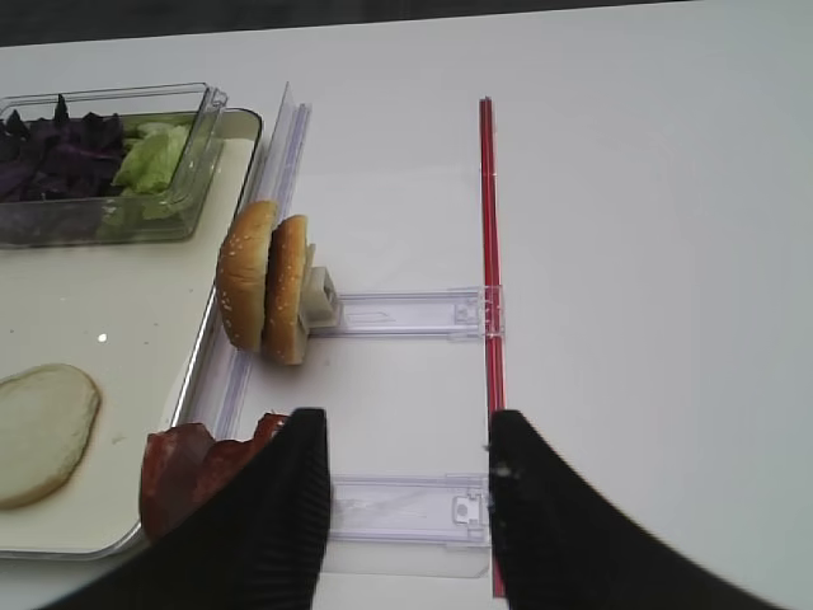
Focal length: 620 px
### Specify the displacement of the fingertips to the meat patties located at [192, 463], resolved along the gripper's left-right, up-down and forward-back axes. Round it.
0.11 m to the left, 0.13 m down and 0.15 m forward.

### How far the fingers are from the sesame buns located at [266, 289]? Round it.
About 0.24 m.

